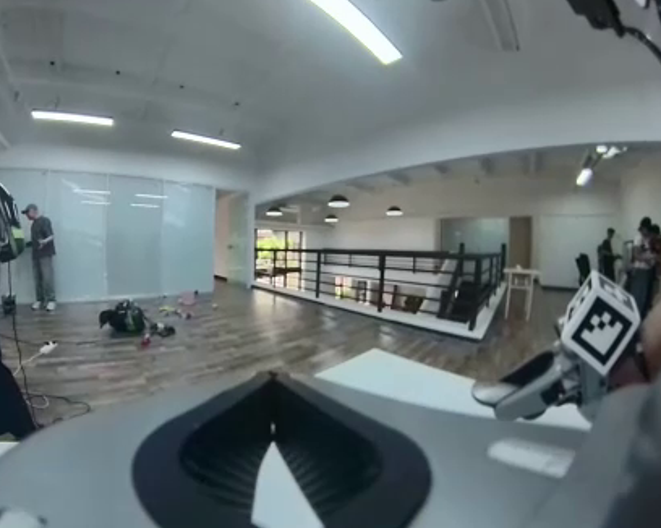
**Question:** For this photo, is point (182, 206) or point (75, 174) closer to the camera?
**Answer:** Point (75, 174)

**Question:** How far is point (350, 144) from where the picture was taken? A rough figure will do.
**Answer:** ~359 centimeters

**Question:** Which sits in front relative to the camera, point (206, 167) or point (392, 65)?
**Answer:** Point (392, 65)

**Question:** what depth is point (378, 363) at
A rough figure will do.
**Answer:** ~57 centimeters

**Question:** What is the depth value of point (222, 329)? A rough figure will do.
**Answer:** ~260 centimeters

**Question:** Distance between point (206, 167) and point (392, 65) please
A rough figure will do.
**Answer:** ~374 centimeters

